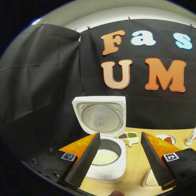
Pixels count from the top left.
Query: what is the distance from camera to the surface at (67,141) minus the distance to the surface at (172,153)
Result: Around 31.2 inches, I think.
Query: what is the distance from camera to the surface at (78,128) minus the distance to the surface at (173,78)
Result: Around 22.1 inches, I think.
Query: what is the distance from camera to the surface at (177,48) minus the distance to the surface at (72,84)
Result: Around -23.9 inches, I think.
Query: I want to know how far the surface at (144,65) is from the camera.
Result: Roughly 23.6 inches from the viewpoint.
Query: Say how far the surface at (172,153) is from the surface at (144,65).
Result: Just about 29.0 inches.
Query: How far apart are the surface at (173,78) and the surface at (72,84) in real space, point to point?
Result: That's roughly 39.5 inches.
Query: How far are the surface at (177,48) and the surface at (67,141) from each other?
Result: About 59.1 inches, straight-line.
